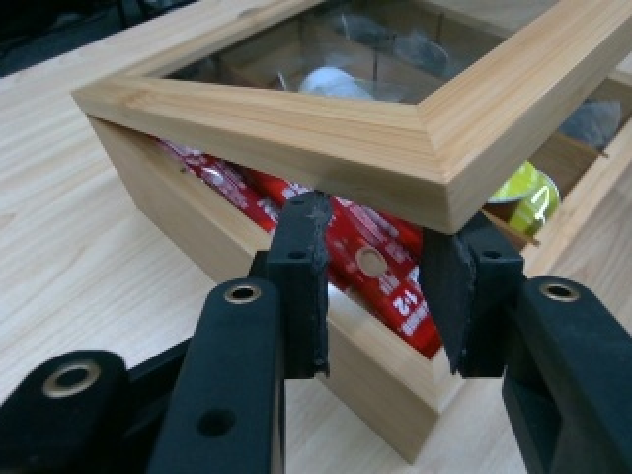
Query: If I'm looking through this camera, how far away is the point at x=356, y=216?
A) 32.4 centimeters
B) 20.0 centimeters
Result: B
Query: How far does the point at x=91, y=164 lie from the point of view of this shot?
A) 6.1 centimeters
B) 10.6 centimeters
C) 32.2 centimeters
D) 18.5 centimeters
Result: C
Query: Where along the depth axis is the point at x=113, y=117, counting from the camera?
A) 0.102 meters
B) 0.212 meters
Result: B
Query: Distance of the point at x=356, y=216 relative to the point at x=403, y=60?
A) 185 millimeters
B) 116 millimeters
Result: B
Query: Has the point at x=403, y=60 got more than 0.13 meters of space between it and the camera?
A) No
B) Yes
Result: B
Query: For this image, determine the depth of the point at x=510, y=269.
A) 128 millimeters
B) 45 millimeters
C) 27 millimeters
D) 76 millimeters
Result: D
